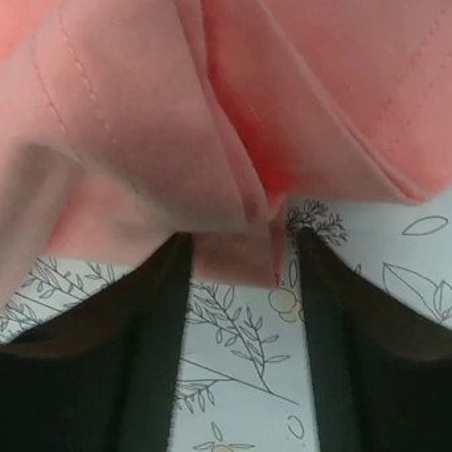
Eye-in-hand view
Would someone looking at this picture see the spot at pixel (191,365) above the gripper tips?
no

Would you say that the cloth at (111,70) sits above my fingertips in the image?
yes

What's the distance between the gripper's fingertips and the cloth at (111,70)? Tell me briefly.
roughly 6.4 cm

